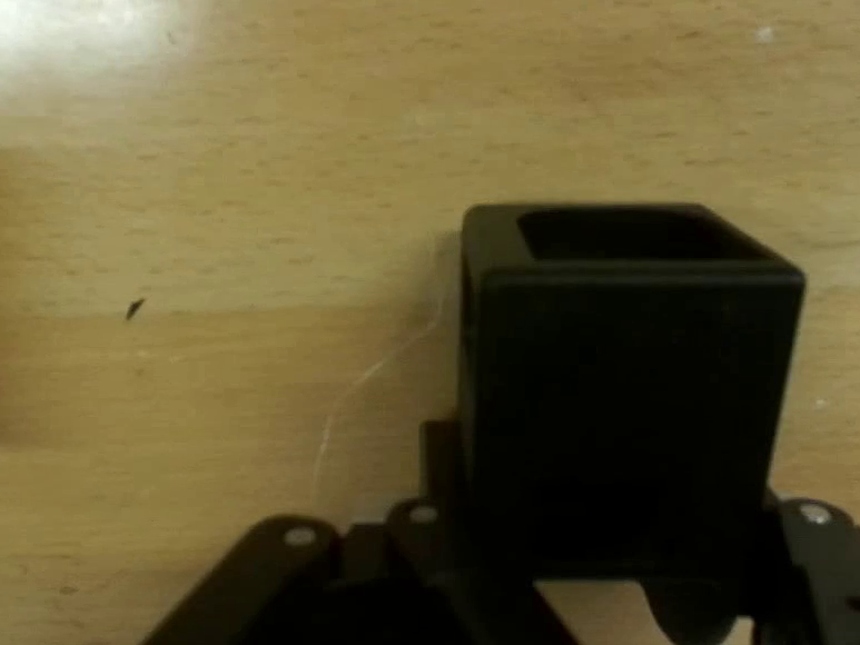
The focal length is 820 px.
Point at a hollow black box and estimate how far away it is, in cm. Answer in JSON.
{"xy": [628, 301], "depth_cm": 11.2}
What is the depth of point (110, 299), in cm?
16.5
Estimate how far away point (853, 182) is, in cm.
14.9
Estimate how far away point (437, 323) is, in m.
0.163
